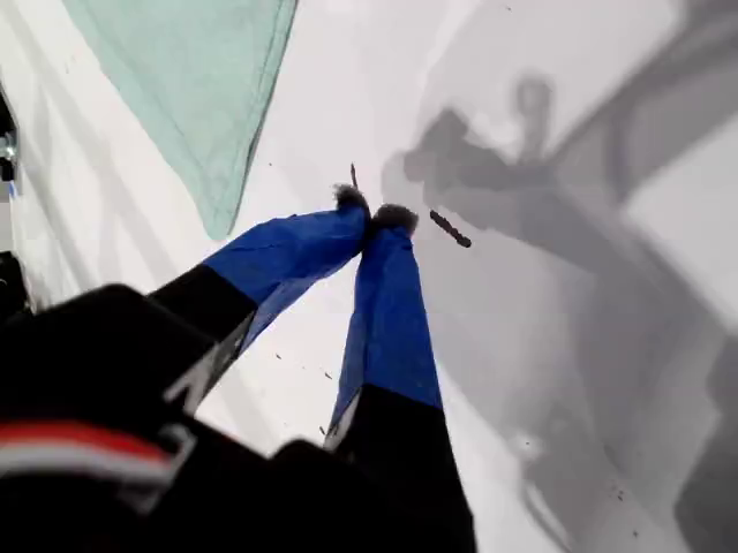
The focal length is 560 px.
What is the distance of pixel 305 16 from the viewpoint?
0.19m

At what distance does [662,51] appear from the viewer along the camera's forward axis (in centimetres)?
11.8

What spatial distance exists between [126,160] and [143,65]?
0.07 m

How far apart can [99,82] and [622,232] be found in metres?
0.29

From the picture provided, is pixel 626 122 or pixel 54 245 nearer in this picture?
pixel 626 122

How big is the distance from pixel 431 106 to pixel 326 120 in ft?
0.15

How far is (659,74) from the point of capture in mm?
120

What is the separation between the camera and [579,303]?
14.7 cm

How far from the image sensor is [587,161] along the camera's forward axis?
13.5 centimetres

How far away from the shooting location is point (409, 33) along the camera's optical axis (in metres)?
0.16

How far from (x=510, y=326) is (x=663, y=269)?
0.150 feet

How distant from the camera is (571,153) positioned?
137 mm

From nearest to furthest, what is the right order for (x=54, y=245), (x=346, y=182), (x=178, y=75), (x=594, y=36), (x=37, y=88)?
(x=594, y=36) < (x=346, y=182) < (x=178, y=75) < (x=37, y=88) < (x=54, y=245)

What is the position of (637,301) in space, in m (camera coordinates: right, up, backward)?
(0.065, -0.006, -0.136)

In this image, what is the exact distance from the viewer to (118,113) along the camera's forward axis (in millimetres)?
311

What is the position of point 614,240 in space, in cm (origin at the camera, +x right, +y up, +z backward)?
(5.9, 0.9, -13.6)

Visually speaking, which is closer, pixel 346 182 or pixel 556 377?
pixel 556 377

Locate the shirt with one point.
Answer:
[197, 81]
